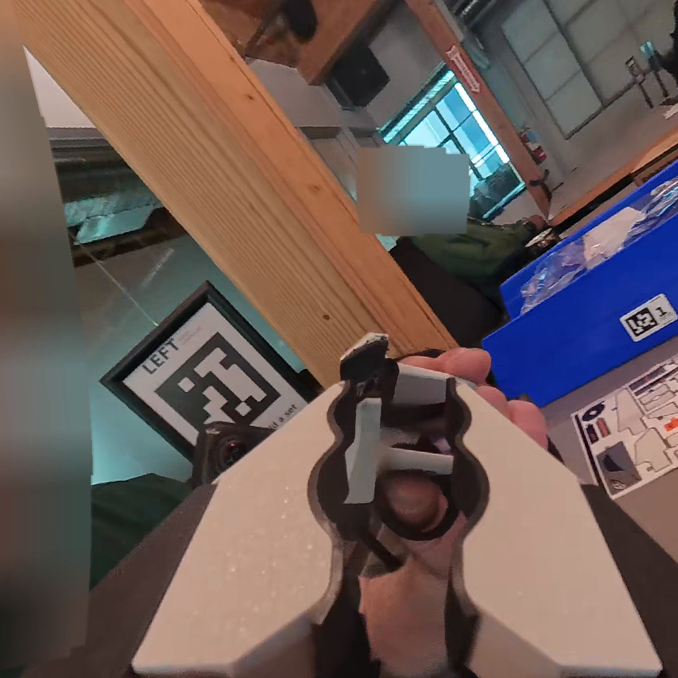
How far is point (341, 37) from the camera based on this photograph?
204.35 inches

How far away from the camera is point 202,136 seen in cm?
74.6

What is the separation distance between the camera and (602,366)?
1.519ft

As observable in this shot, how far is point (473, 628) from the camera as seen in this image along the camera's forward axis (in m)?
0.062

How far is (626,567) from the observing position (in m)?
0.066

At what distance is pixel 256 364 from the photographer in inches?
34.71
